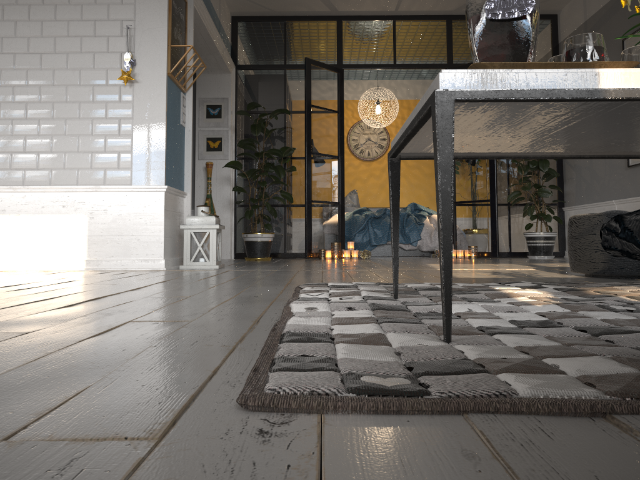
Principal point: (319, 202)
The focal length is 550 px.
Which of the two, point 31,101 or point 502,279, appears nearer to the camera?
point 502,279

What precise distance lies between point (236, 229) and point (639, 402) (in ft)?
20.4

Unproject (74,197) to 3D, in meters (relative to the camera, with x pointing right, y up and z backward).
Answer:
(-1.74, 0.04, -3.92)

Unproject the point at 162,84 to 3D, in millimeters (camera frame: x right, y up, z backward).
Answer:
(-1122, 844, -3949)

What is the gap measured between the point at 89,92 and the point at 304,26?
11.6 ft

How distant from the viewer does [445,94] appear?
996 mm

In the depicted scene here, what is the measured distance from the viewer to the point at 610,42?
5598mm

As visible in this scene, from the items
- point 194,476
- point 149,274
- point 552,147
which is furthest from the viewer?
point 149,274

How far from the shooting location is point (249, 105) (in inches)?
251

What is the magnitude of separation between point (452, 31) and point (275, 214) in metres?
3.16

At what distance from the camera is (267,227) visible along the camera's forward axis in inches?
236

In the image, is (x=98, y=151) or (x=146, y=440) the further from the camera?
(x=98, y=151)

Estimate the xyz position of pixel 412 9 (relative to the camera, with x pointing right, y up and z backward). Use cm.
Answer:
(111, 233, -668)

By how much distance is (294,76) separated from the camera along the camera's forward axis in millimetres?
6819

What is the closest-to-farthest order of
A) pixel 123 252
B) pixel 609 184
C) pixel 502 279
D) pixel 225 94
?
1. pixel 502 279
2. pixel 123 252
3. pixel 609 184
4. pixel 225 94

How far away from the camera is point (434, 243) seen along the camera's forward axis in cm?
699

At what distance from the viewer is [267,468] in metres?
0.47

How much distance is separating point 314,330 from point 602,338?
0.54 metres

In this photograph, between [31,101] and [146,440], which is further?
[31,101]

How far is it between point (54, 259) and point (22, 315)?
103 inches

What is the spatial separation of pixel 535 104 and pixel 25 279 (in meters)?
2.80

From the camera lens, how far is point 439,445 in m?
0.52

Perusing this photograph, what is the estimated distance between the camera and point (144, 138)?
3.92 metres
